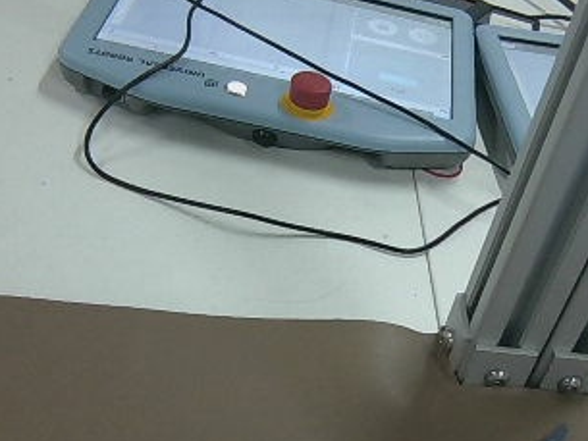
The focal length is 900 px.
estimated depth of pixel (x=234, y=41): 70.2 centimeters
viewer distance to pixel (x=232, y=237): 57.5 centimeters
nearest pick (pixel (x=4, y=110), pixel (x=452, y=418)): Pixel (x=452, y=418)
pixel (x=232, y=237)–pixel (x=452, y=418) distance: 26.0 centimeters
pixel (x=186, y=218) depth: 58.3 centimeters
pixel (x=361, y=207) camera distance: 62.0 centimeters
